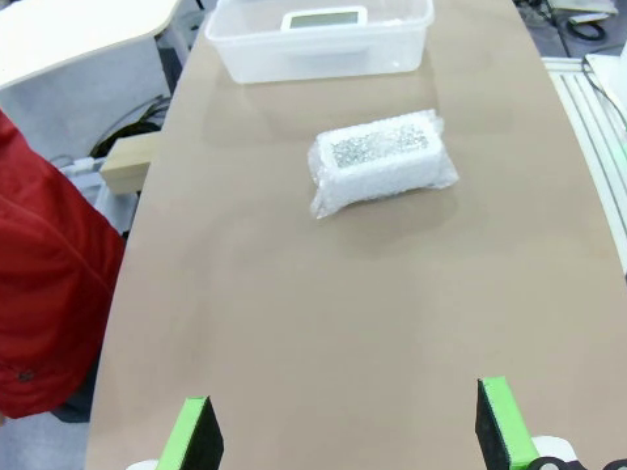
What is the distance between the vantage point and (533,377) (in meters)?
0.41

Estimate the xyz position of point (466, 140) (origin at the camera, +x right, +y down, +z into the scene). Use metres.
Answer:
(0.198, -0.125, 0.593)

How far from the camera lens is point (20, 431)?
1417 mm

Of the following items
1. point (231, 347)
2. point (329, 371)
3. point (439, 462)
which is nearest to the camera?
point (439, 462)

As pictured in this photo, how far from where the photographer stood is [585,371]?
0.41m

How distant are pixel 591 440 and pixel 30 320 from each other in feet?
2.26

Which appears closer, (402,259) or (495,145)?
(402,259)

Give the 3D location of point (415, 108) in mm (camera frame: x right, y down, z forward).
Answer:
(140, -179, 639)

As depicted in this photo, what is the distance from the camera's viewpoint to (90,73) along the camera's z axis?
8.287 ft

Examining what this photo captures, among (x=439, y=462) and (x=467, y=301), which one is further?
(x=467, y=301)

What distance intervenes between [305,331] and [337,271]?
76 millimetres

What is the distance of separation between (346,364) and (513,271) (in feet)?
0.68

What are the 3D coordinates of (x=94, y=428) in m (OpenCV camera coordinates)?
(-0.243, 0.207, 0.454)

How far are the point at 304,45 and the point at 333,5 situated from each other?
0.17 m

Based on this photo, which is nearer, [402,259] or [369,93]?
[402,259]

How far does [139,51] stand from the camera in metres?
2.54

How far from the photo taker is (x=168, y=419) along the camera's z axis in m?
0.45

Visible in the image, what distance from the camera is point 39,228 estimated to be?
1.836 feet

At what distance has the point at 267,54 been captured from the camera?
65.4 centimetres

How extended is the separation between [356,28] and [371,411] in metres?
0.48

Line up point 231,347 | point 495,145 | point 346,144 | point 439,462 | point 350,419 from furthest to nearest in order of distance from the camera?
point 495,145 → point 346,144 → point 231,347 → point 350,419 → point 439,462

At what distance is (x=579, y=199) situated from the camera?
517 mm

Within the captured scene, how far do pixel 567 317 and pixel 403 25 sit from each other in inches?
16.59
